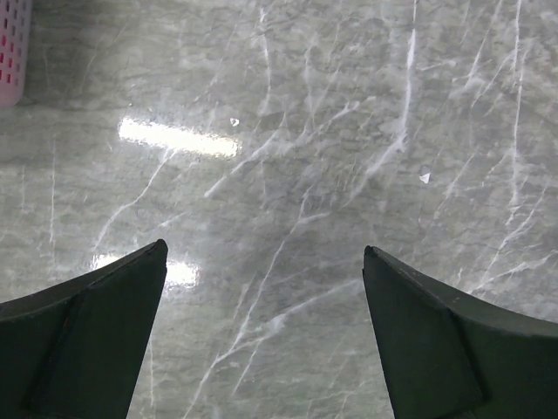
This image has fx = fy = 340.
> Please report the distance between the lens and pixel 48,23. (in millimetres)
259 millimetres
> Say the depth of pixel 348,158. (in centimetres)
30 centimetres
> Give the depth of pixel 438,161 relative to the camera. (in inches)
12 inches
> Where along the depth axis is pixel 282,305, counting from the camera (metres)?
0.31 metres
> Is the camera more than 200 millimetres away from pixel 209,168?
Yes
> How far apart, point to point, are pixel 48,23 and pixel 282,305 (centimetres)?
30 centimetres
